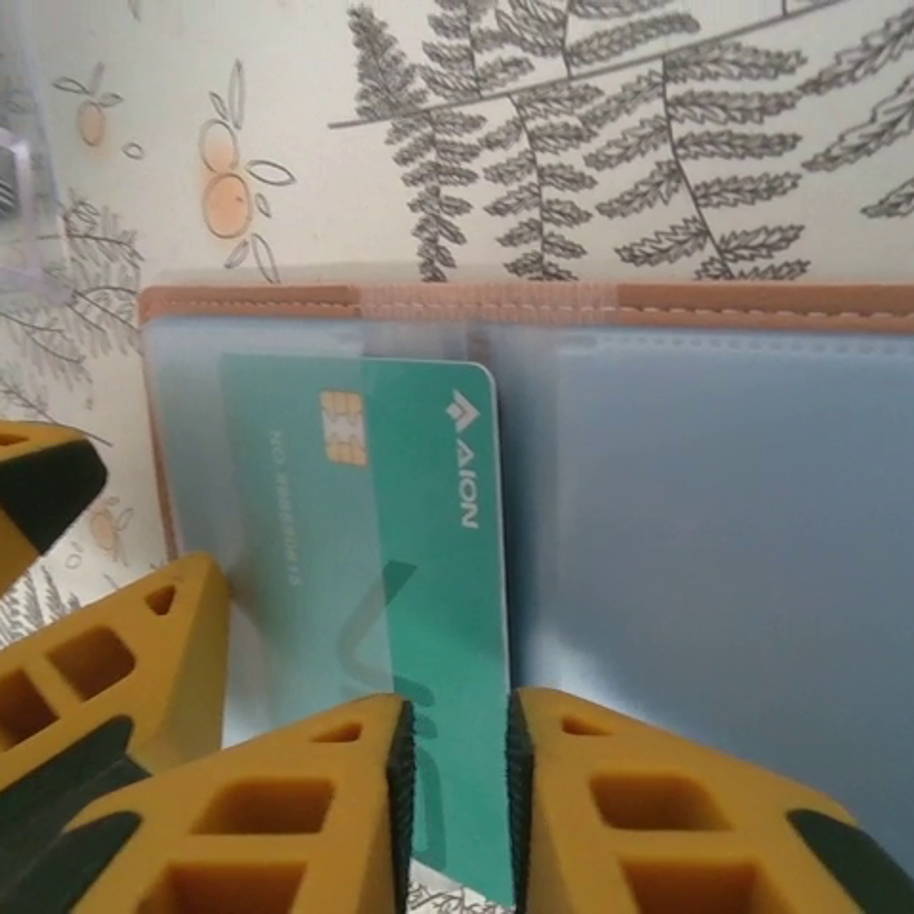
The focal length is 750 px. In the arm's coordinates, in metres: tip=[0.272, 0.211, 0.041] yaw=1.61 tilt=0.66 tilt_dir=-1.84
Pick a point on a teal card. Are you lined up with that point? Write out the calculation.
Teal card: at (417, 513)
Where the gripper would land, going straight down: (532, 669)
Error right in the picture ≈ -0.016 m
Error up in the picture ≈ 0.022 m
Picture right, in the arm's axes = (cos(yaw), sin(yaw)) = (cos(1.61), sin(1.61)) = (-0.039, 0.999)
Picture up, in the arm's axes = (-sin(yaw), cos(yaw)) = (-0.999, -0.039)
Move = error right × picture right + error up × picture up = -0.016 × (-0.039, 0.999) + 0.022 × (-0.999, -0.039) = (-0.021, -0.017) m
New position = tip + move = (0.272, 0.211) + (-0.021, -0.017) = (0.251, 0.194) m
Length of the move = √((-0.021)² + (-0.017)²) = 0.027 m
Lined up (within 0.02 m)? 0.027 ≥ 0.02, so no
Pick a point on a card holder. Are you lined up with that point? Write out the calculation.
Card holder: at (796, 574)
Where the gripper would land, going straight down: (532, 669)
Error right in the picture ≈ 0.033 m
Error up in the picture ≈ 0.023 m
Picture right, in the arm's axes = (cos(yaw), sin(yaw)) = (cos(1.61), sin(1.61)) = (-0.039, 0.999)
Picture up, in the arm's axes = (-sin(yaw), cos(yaw)) = (-0.999, -0.039)
Move = error right × picture right + error up × picture up = 0.033 × (-0.039, 0.999) + 0.023 × (-0.999, -0.039) = (-0.024, 0.032) m
New position = tip + move = (0.272, 0.211) + (-0.024, 0.032) = (0.248, 0.243) m
Length of the move = √((-0.024)² + 0.032²) = 0.040 m
Lined up (within 0.02 m)? 0.040 ≥ 0.02, so no
